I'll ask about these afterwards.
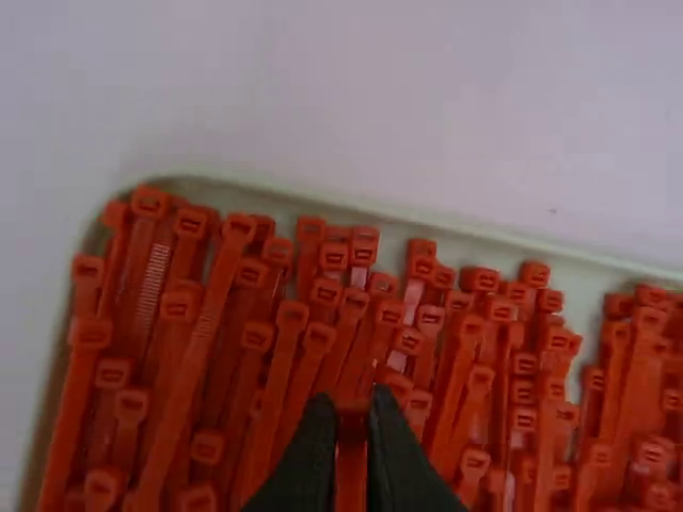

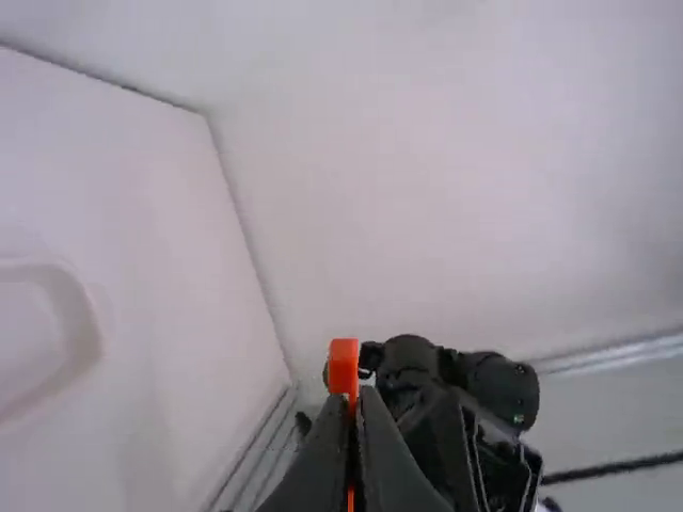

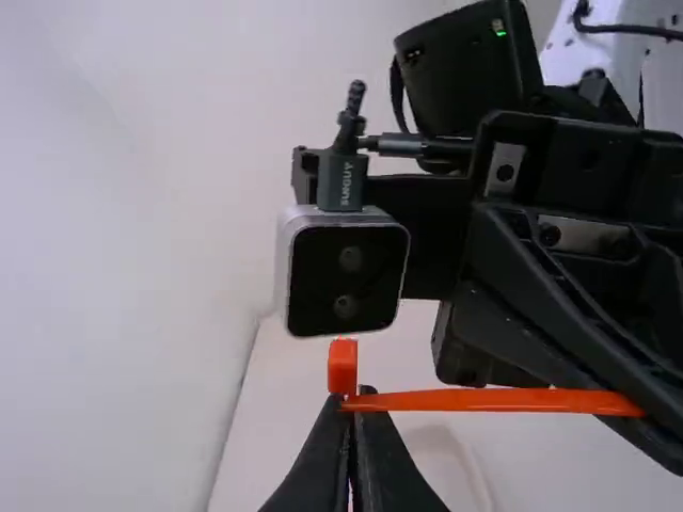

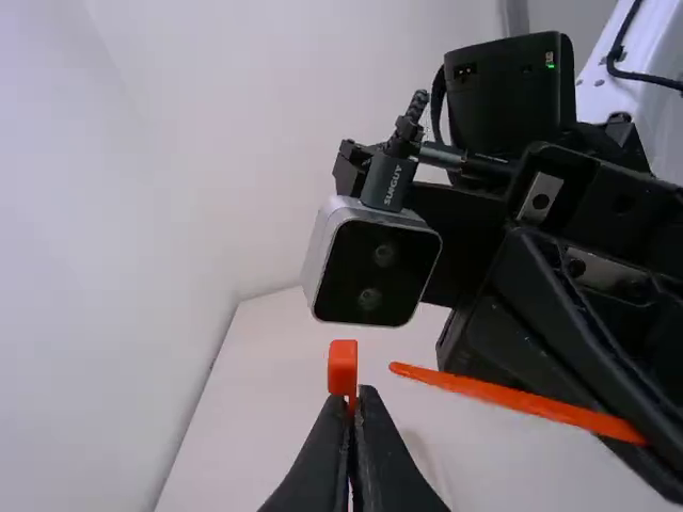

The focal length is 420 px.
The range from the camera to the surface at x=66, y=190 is 25.0 inches.
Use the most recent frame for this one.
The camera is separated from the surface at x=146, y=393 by 26.3 inches.
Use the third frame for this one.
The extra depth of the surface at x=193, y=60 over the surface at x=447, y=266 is 27.5 inches.
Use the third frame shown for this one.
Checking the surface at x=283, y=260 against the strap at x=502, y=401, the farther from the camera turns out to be the surface at x=283, y=260.
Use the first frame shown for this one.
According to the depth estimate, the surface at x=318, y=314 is 5.2 inches from the camera.
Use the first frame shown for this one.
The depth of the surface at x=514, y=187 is 6.3 inches.
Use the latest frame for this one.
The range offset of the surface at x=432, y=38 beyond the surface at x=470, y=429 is 12.0 inches.
